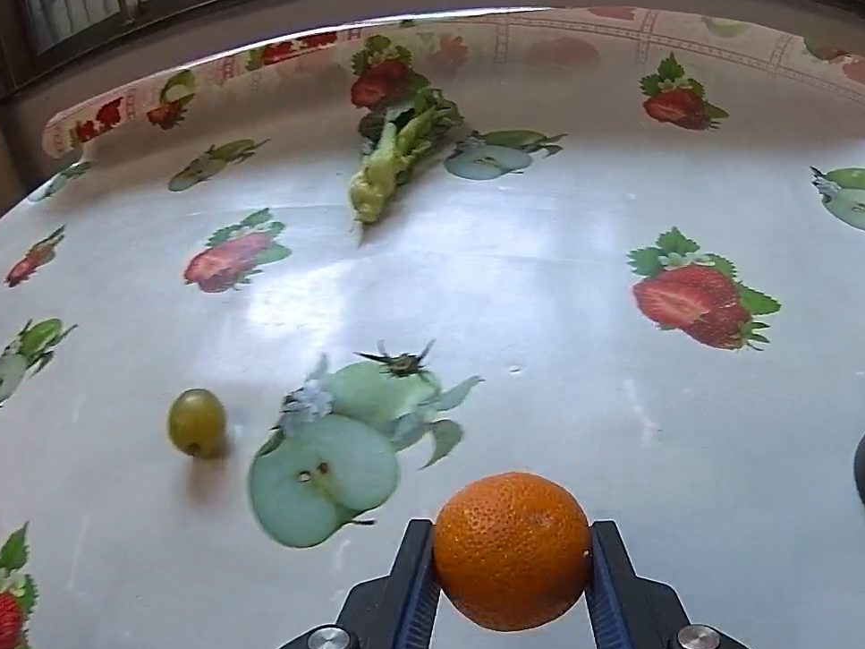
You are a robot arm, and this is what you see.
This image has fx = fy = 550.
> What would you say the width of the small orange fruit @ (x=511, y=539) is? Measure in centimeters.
3.2 centimetres or so.
